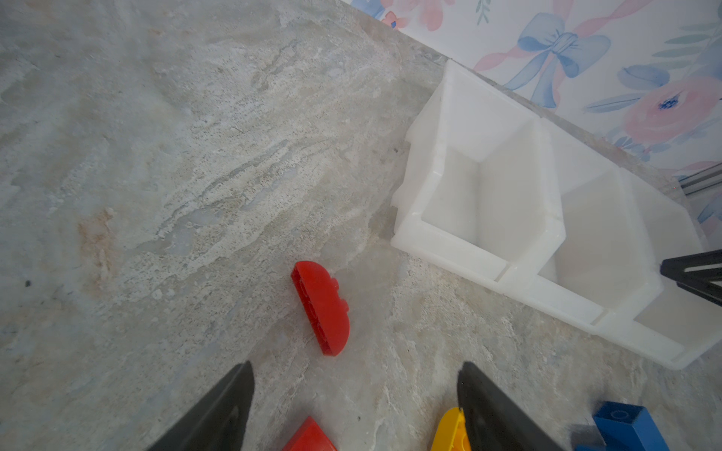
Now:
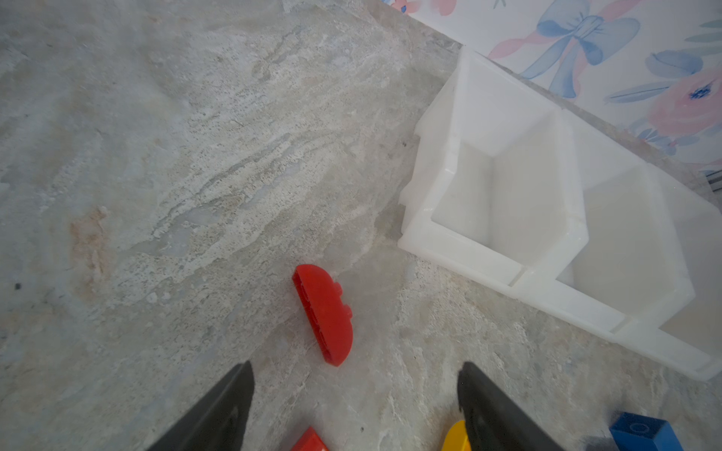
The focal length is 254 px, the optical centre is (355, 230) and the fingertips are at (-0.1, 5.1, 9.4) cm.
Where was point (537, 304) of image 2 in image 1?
[522, 298]
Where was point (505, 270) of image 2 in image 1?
[492, 267]
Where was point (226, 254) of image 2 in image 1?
[227, 253]
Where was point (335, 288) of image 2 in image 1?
[333, 283]
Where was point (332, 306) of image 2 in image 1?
[329, 300]
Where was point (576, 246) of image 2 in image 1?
[554, 242]
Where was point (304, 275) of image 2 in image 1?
[303, 271]
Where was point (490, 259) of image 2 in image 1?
[477, 257]
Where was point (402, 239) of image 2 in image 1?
[395, 238]
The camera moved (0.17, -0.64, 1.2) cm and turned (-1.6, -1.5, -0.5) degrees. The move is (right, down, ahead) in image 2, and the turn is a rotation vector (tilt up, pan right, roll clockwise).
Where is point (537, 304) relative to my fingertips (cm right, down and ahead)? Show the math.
Same point in image 1: (522, 298)
Lens distortion: small
With the camera's turn undone = (522, 298) rotated by (1.6, 1.5, 0.5) degrees = (530, 293)
Parallax in y = 293 - 304 = -11 px
Pixels from centre = 293 - 230 = 63 px
Depth = (focal length * move down - pixels from centre * move ahead) / parallax = (254 * (-0.64) - 63 * 1.2) / (-11) = (-162.56 - 75.6) / (-11) = -238.16 / (-11) = 21.7 cm
Right of the camera ≈ 15.6 cm
Down from the camera ≈ 5.9 cm
Offset = (right, down, depth) - fingertips = (15.6, 5.9, 21.7) - (-0.1, 5.1, 9.4) = (15.7, 0.8, 12.3) cm
Between the fingers? no
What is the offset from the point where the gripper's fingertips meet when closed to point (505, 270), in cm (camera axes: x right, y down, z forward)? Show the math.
Same point in image 1: (492, 267)
Lens distortion: small
With the camera's turn undone = (492, 267) rotated by (1.6, 1.5, 0.5) degrees = (500, 262)
Parallax in y = 262 - 270 = -8 px, too small to triangulate
Depth by eye ≈ 21.2 cm
Right of the camera ≈ 12.6 cm
Down from the camera ≈ 3.1 cm
Offset = (right, down, depth) - fingertips = (12.6, 3.1, 21.2) - (-0.1, 5.1, 9.4) = (12.7, -2.0, 11.8) cm
Between the fingers? no
